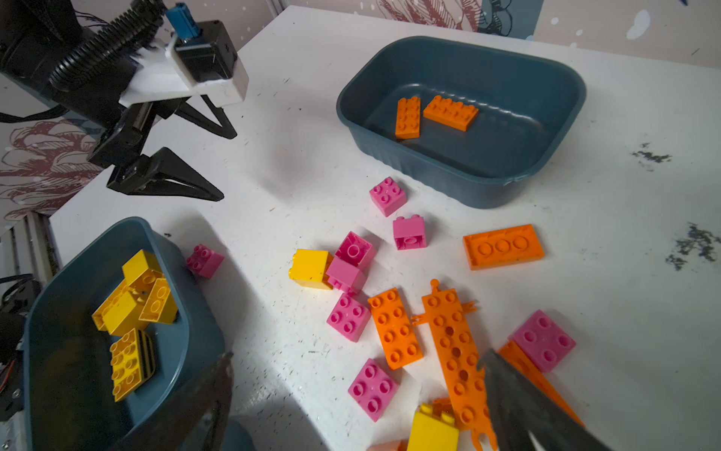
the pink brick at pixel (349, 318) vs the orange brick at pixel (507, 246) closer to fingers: The pink brick
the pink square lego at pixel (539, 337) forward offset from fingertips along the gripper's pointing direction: 8 cm
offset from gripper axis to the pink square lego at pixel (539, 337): Right: 14 cm, down: 8 cm
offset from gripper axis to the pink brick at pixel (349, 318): Left: 1 cm, down: 10 cm
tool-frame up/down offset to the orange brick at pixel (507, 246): Down: 4 cm
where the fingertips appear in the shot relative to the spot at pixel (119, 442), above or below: Above
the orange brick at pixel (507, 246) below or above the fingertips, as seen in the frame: Above
